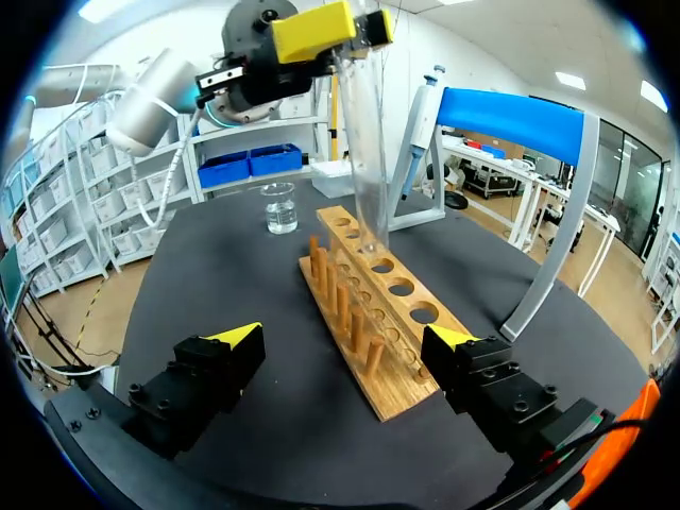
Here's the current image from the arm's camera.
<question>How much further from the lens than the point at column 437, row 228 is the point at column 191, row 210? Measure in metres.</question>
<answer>around 0.118 meters</answer>
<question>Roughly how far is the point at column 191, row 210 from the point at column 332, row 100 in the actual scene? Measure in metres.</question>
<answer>around 1.409 meters</answer>
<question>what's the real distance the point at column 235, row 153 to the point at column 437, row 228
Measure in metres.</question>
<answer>around 2.094 meters</answer>
